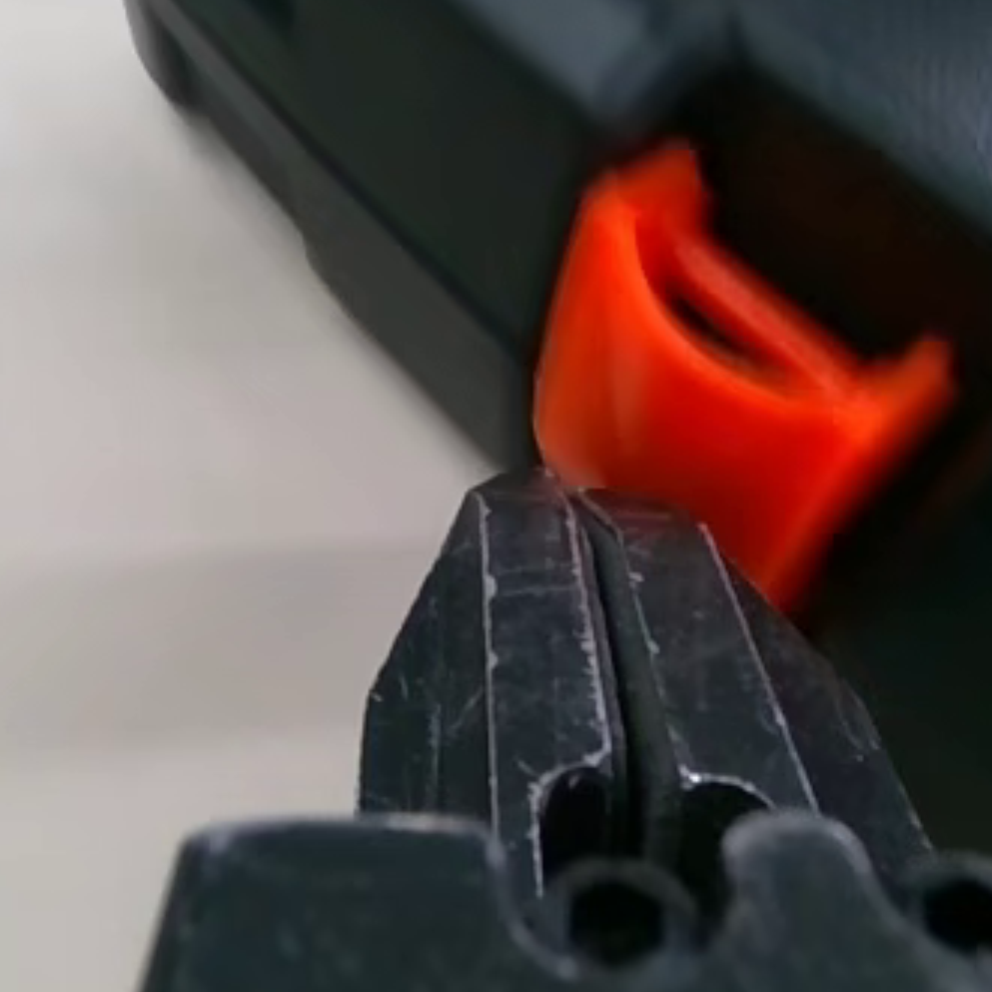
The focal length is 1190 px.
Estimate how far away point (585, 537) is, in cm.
8.3
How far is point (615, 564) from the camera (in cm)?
7.9
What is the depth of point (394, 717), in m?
0.067
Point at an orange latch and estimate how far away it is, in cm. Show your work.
Pixel: (723, 382)
Edge pixels: (563, 265), (873, 501)
Size in pixels = √((873 − 563)² + (501 − 265)²) = 390 px
True size ≈ 3.0 cm
Distance from the camera = focal length × true size ÷ size in pixels = 1190 × 3.0 ÷ 390 = 9.2 cm
